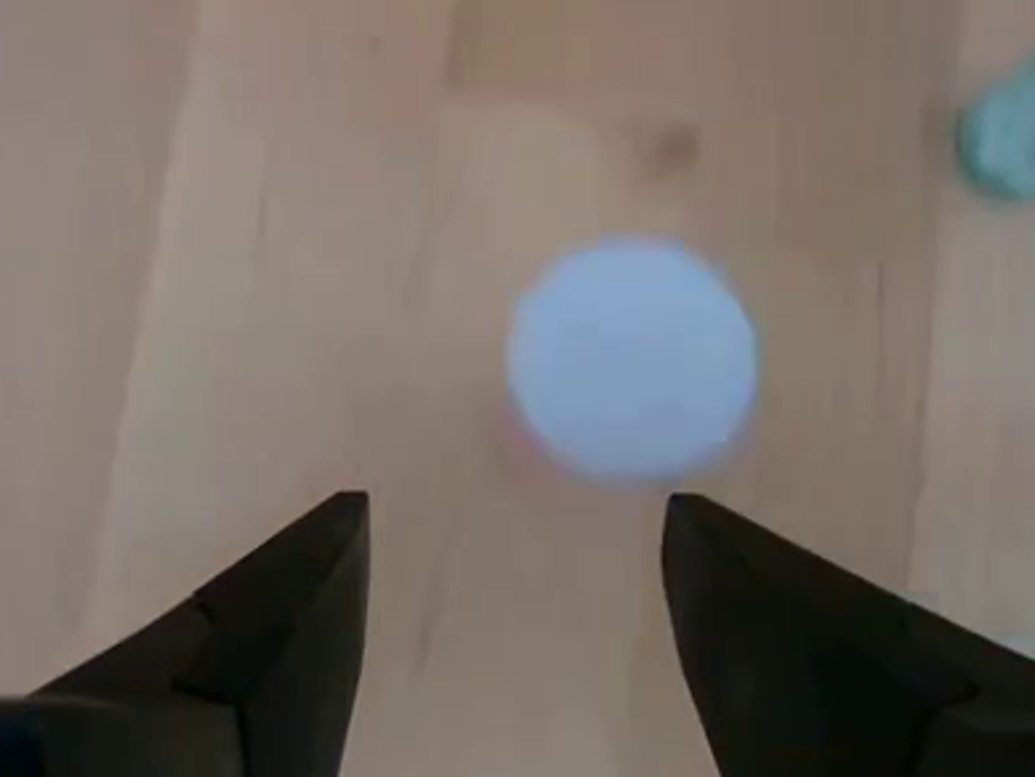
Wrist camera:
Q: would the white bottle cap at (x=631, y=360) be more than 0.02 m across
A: yep
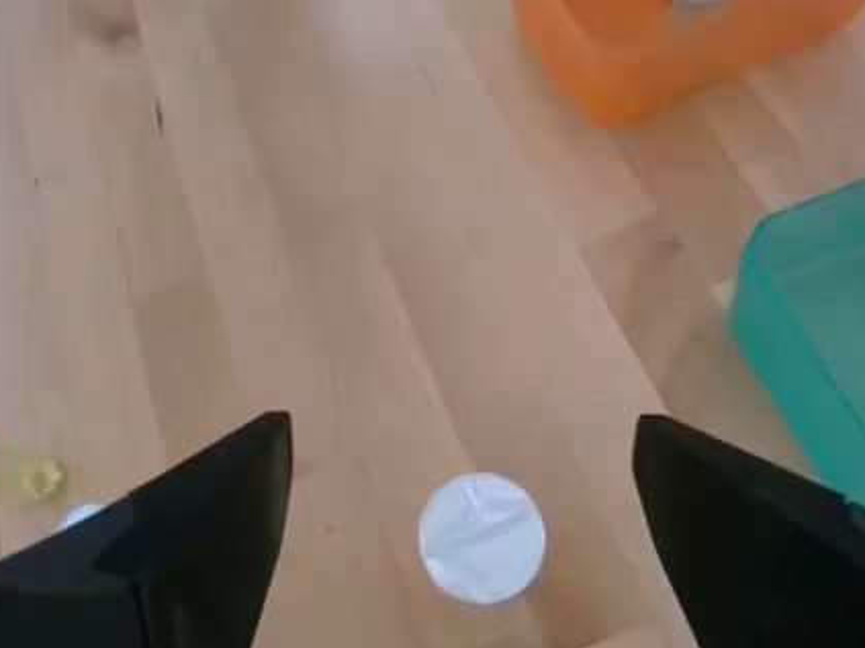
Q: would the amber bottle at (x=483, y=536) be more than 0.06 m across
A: nope
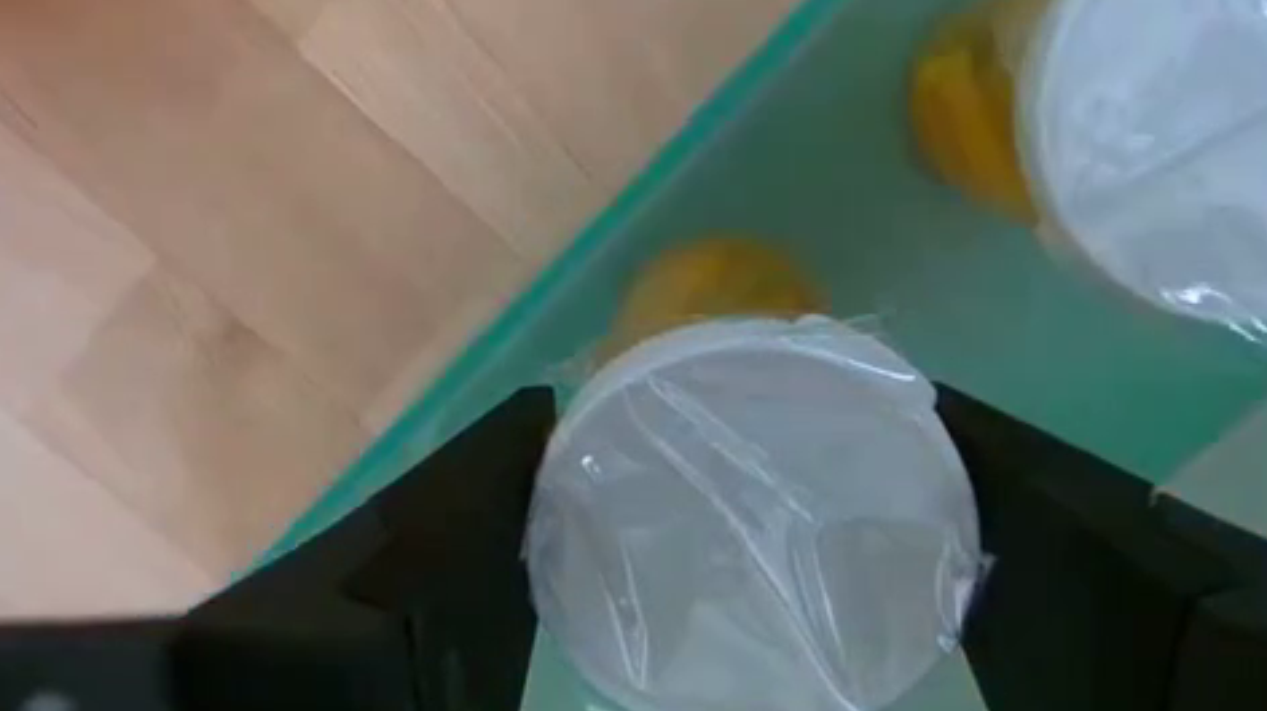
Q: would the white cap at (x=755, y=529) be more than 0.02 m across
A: yep
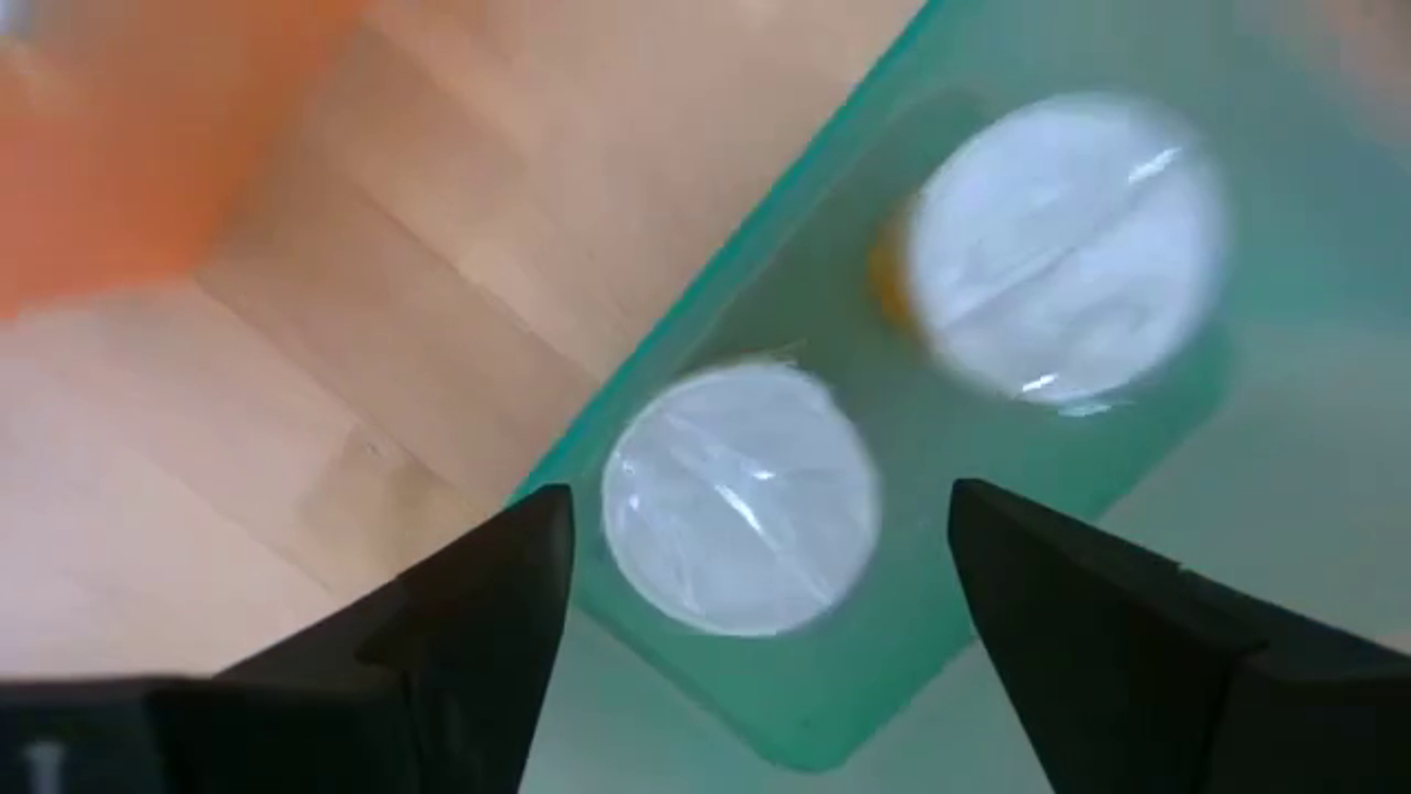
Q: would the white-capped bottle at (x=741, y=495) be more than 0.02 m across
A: yep
